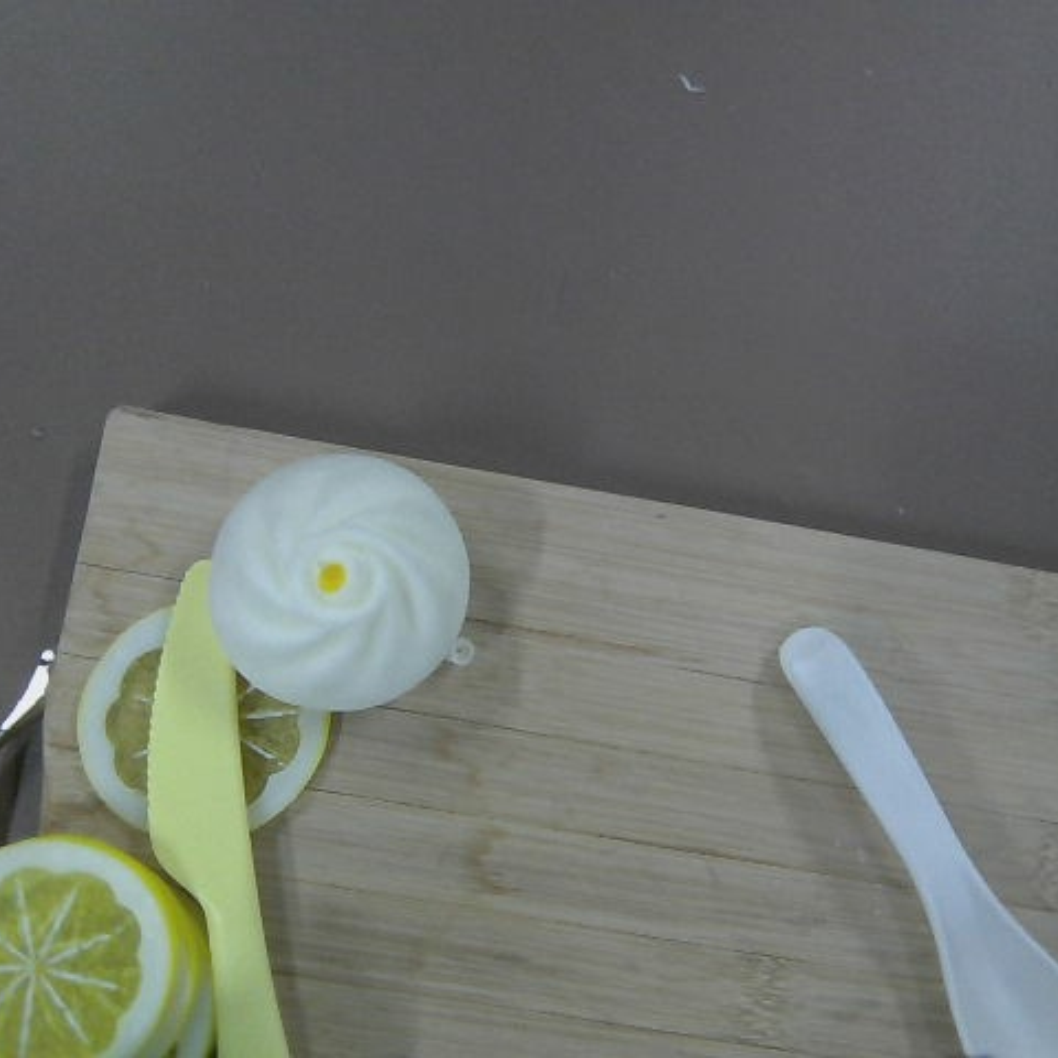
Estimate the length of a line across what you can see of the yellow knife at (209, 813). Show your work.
Actual size ≈ 2.2 cm
Opposite edges: (150, 822), (244, 808)
Apparent size = √((244 − 150)² + (822 − 808)²) = 95 px
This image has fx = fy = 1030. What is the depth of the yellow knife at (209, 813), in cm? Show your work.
Depth = focal length × actual size ÷ apparent size = 1030 × 2.2 ÷ 95 = 23.9 cm
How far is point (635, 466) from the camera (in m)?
0.282
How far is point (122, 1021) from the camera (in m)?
0.231
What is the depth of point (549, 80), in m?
0.289
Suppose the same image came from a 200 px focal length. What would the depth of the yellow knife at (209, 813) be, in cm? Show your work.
Depth = focal length × actual size ÷ apparent size = 200 × 2.2 ÷ 95 = 4.6 cm
